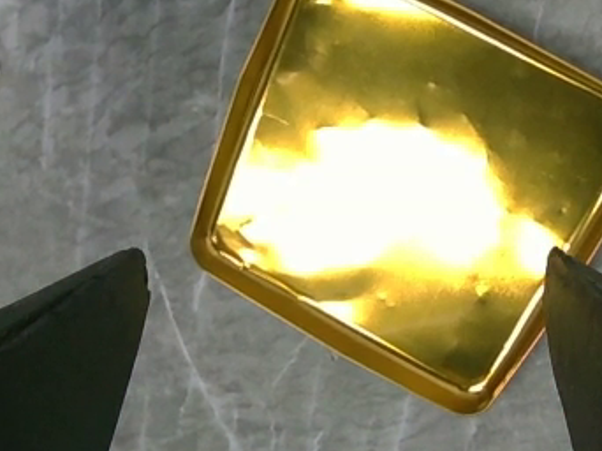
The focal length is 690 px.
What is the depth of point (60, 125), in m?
0.383
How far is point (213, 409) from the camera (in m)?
0.407
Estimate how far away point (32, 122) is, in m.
0.388
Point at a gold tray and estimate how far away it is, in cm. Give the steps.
Location: (409, 155)
Edges: (323, 340), (490, 24)
Size in pixels = √((490 − 323)² + (340 − 24)²) = 357 px
Real size ≈ 17.8 cm
Depth = focal length × real size / size in pixels = 690 × 17.8 / 357 = 34.4 cm
